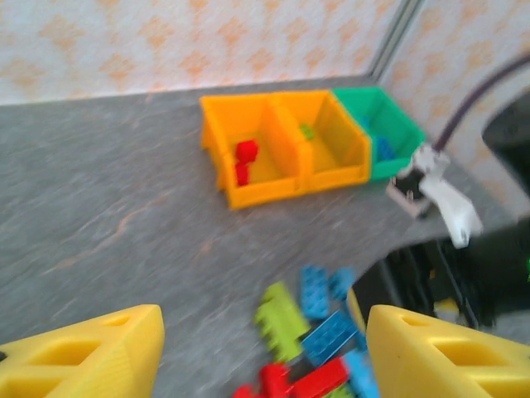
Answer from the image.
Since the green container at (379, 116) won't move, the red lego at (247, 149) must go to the right in the image to meet it.
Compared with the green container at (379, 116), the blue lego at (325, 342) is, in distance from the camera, closer.
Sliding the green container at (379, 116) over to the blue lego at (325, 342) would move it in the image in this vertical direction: down.
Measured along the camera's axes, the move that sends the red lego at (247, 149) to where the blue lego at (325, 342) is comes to 3.7 inches right, 9.4 inches down and 6.0 inches back.
